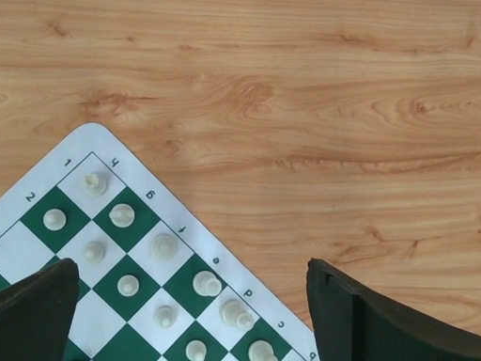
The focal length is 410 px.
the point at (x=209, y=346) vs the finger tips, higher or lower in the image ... lower
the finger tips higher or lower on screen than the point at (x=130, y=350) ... higher
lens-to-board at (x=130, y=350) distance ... 30.7 cm
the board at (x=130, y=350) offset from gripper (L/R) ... left 5.3 cm
